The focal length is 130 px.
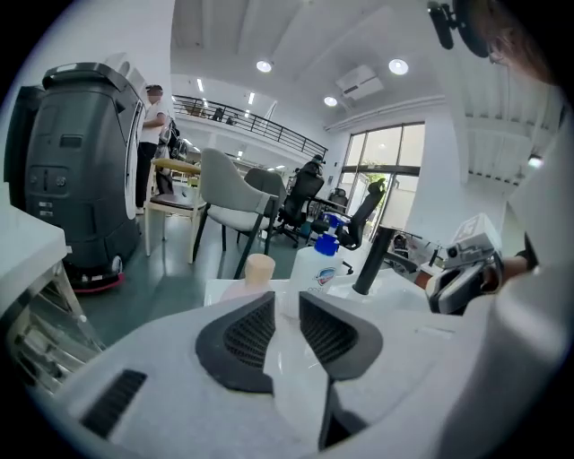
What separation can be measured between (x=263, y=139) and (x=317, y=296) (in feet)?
21.50

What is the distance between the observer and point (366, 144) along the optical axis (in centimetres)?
491.9

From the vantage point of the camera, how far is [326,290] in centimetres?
18.8

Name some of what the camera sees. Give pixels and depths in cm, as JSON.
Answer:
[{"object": "blue pump", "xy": [317, 264], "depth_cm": 16.6}, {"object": "beige cap", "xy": [256, 272], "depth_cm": 13.4}]

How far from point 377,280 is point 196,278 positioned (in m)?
1.00

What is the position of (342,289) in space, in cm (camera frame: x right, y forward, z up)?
(13.6, 30.7, -16.0)

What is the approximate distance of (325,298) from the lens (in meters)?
0.09

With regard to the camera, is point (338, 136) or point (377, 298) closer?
point (377, 298)

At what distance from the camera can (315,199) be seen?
202.1cm

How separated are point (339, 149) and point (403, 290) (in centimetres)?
726.9

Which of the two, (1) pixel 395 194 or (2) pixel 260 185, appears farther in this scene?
(1) pixel 395 194

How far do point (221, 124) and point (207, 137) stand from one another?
33.33 inches

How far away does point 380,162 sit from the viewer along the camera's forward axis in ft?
14.01

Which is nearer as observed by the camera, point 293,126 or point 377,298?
point 377,298

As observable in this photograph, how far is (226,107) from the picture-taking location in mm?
4383

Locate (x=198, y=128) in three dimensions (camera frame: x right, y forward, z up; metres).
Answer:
(-3.710, 4.280, 4.043)

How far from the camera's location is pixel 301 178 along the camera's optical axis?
5.140 ft

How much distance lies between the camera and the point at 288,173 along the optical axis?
6.79 metres
